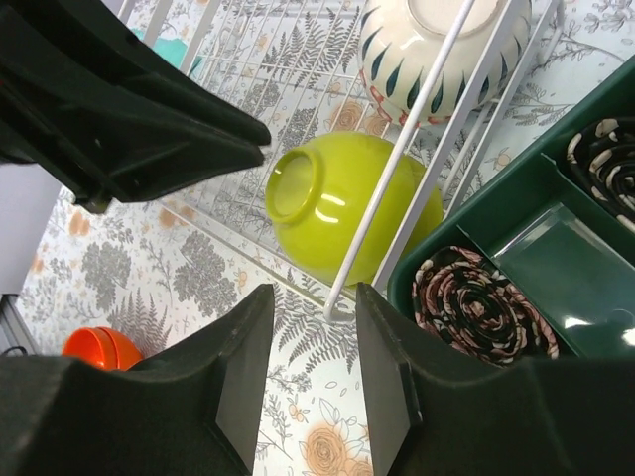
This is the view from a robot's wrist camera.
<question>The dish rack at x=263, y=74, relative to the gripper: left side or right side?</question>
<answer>Left</answer>
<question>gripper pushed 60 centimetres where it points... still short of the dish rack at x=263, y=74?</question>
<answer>No</answer>
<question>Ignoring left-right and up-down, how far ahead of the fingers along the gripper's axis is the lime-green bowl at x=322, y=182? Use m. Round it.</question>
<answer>0.10 metres</answer>
